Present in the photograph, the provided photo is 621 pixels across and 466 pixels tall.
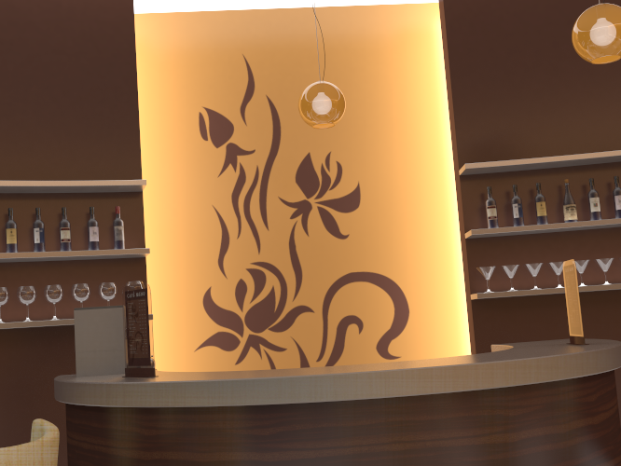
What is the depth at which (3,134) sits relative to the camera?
5.25 meters

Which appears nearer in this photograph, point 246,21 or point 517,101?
point 517,101

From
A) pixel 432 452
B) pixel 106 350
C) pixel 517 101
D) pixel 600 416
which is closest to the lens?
pixel 432 452

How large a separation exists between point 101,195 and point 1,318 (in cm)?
102

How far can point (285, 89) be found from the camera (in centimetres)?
653

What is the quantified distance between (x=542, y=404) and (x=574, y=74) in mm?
3224

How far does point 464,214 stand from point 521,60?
117 cm

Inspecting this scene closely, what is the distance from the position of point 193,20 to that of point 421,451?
14.6 feet

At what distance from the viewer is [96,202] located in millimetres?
5423

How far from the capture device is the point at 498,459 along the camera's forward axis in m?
3.18

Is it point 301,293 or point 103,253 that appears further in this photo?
point 301,293

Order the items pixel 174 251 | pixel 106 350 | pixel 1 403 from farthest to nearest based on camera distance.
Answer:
pixel 174 251 → pixel 1 403 → pixel 106 350

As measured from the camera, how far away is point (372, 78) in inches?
261

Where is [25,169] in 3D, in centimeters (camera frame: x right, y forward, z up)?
(-185, 528, 41)

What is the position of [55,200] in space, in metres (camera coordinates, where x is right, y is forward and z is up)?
(-1.67, 5.33, 0.21)

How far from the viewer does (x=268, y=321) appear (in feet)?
20.7

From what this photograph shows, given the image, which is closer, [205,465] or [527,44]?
[205,465]

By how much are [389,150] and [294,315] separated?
1.50 m

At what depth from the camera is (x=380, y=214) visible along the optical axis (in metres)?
6.51

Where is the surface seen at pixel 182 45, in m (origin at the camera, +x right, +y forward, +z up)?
(-1.01, 6.47, 1.48)

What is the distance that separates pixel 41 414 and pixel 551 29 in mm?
4316

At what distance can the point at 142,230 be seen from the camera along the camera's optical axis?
5.49m

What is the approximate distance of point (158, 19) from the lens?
6.48 meters
